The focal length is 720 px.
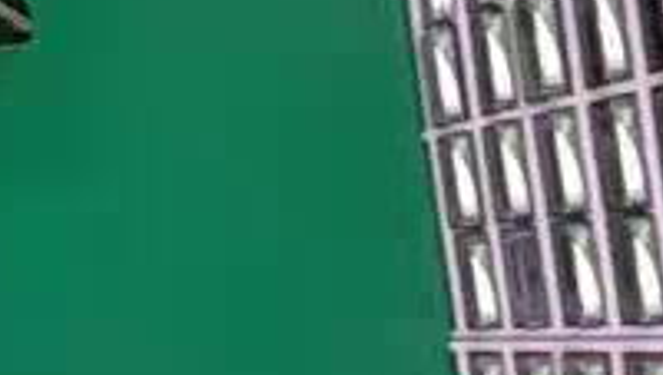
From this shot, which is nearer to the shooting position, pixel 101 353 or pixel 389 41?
pixel 101 353

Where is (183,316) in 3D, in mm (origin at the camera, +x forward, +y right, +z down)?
(435, -90, 79)

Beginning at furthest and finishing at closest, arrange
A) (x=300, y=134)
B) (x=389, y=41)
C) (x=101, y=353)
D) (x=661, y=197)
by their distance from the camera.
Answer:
(x=389, y=41)
(x=300, y=134)
(x=661, y=197)
(x=101, y=353)

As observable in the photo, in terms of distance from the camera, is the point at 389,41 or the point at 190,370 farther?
the point at 389,41

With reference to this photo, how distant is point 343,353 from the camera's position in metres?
0.51

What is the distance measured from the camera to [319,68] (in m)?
0.53

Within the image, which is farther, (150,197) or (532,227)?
(532,227)

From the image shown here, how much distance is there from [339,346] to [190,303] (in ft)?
0.40

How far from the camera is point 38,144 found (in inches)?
15.66

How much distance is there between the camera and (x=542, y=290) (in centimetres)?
51.1

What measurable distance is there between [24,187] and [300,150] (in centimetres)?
18.7

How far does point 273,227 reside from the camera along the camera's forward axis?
485mm

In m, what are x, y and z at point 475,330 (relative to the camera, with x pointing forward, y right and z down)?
(0.551, 0.113, 0.112)

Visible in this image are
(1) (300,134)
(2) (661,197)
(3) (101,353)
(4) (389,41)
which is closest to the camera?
(3) (101,353)

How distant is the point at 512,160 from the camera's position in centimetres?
52.4

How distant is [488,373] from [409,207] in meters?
0.14

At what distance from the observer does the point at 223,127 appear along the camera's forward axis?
1.553ft

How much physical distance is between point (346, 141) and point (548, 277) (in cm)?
17.7

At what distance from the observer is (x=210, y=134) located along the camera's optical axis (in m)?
0.47

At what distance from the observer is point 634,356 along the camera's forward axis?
46.3cm

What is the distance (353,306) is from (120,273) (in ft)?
0.57

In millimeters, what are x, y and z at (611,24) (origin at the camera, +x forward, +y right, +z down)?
(471, 182, -105)

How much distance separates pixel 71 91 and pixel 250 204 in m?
0.13
